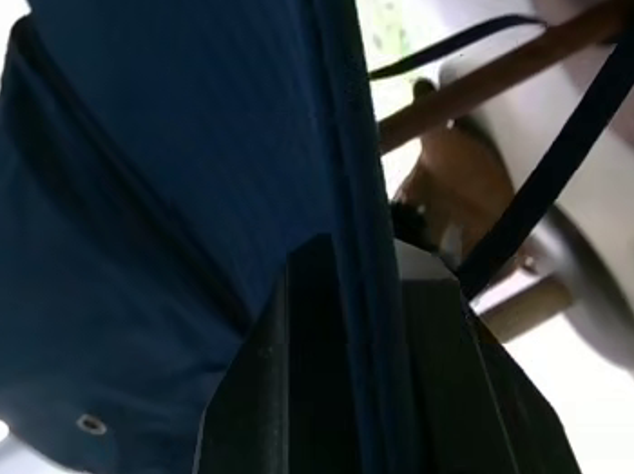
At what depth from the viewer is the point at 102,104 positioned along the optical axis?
15.9 centimetres

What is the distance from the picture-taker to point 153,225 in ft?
0.53

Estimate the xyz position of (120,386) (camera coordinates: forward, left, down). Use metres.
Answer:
(0.193, 0.053, 0.040)

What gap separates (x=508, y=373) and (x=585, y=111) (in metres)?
0.10

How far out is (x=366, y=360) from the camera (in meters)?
0.06

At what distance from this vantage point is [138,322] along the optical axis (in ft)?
0.58

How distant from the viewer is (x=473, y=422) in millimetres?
63

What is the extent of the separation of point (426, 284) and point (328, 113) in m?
0.02

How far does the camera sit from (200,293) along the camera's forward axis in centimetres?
16.1

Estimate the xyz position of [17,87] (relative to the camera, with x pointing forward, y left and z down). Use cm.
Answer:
(16.7, 7.2, -3.6)

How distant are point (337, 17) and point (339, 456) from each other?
37mm

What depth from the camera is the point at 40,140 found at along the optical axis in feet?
0.54

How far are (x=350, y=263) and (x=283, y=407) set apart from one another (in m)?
0.01

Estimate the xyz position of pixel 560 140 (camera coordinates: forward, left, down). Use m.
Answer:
(0.153, -0.051, -0.021)

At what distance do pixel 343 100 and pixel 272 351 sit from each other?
0.083 ft

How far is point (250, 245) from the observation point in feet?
0.47

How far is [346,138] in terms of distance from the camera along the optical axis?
0.06 metres
